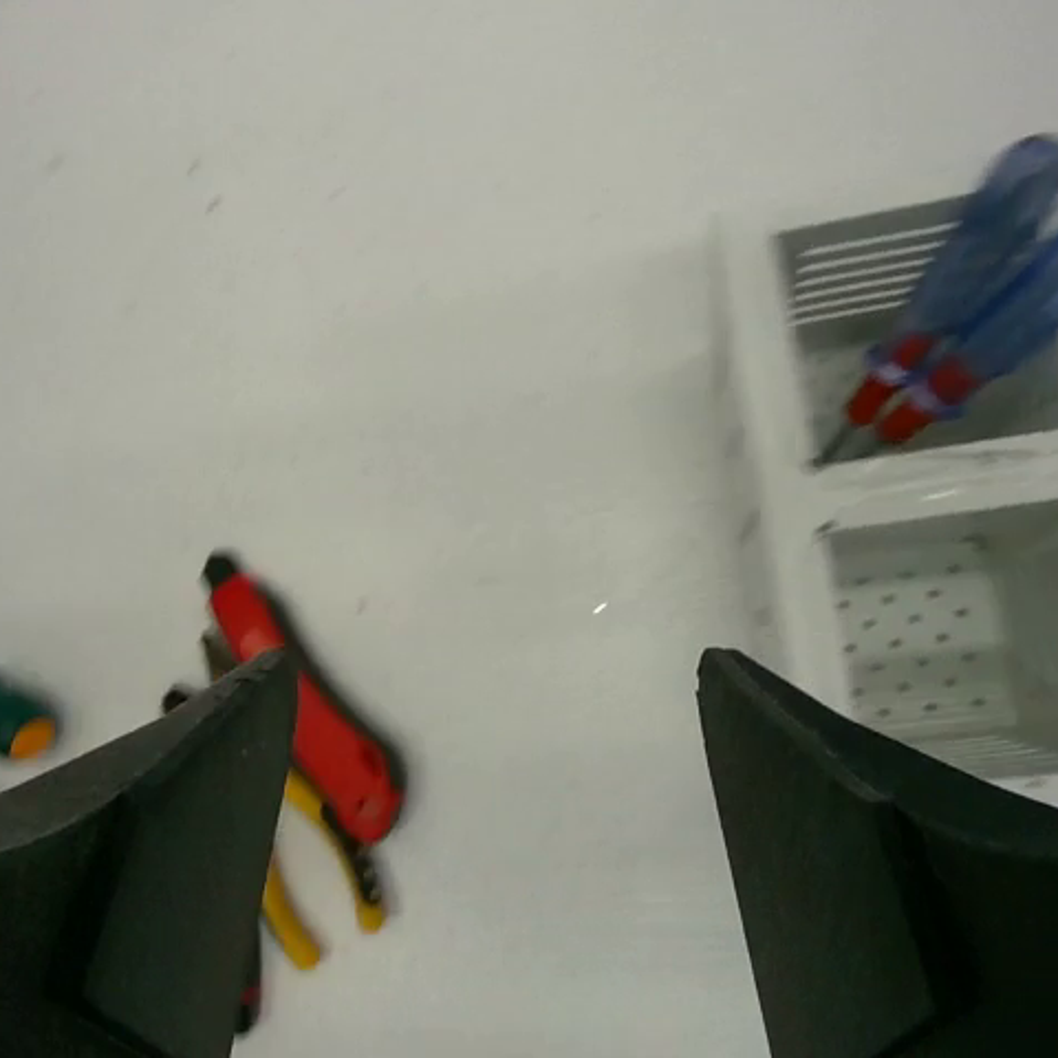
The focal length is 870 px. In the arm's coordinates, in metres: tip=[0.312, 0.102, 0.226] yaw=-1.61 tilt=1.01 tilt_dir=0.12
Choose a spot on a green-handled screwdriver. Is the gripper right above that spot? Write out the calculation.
Green-handled screwdriver: pixel (14, 721)
Going straight down, the gripper lands at: (634, 664)
Offset right in the picture ≈ -0.296 m
Offset up in the picture ≈ -0.028 m
Picture right, in the arm's axes = (cos(yaw), sin(yaw)) = (cos(-1.61), sin(-1.61)) = (-0.039, -0.999)
Picture up, in the arm's axes = (-sin(yaw), cos(yaw)) = (0.999, -0.039)
Move = offset right × picture right + offset up × picture up = -0.296 × (-0.039, -0.999) + (-0.028) × (0.999, -0.039) = (-0.016, 0.297) m
Target = tip + move = (0.312, 0.102) + (-0.016, 0.297) = (0.296, 0.399) m
Distance to move = √((-0.016)² + 0.297²) = 0.297 m
Lined up (within 0.02 m)? 0.297 ≥ 0.02, so no
